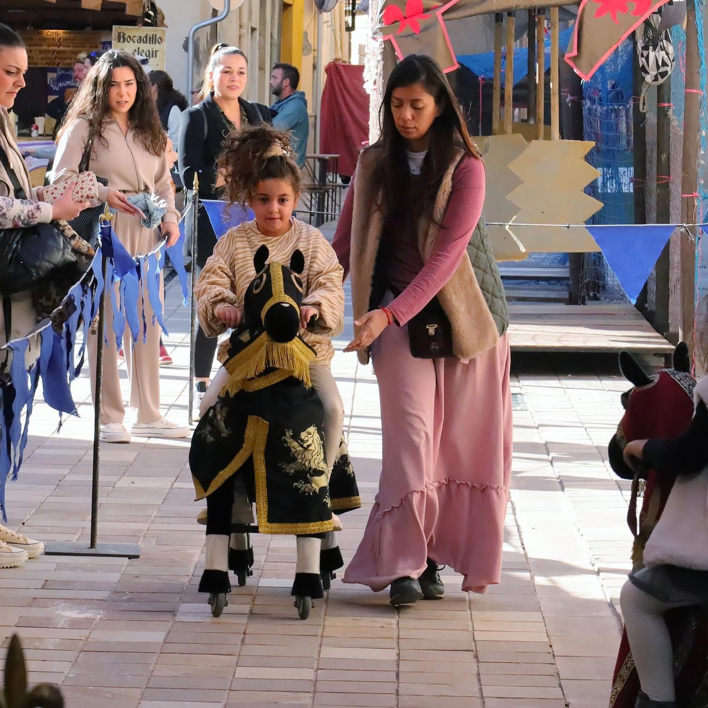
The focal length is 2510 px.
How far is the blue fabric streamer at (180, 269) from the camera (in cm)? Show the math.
Endpoints: (179, 238), (185, 304)
True size ≈ 36.2 cm
Apparent size = sqrt((185 - 179)^2 + (304 - 238)^2) = 66 px
Depth = focal length * true size / apparent size = 2510 * 36.2 / 66 = 1376.7 cm
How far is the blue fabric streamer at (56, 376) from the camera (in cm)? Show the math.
Endpoints: (51, 327), (58, 411)
True size ≈ 29.8 cm
Apparent size = sqrt((58 - 51)^2 + (411 - 327)^2) = 84 px
Depth = focal length * true size / apparent size = 2510 * 29.8 / 84 = 890.5 cm
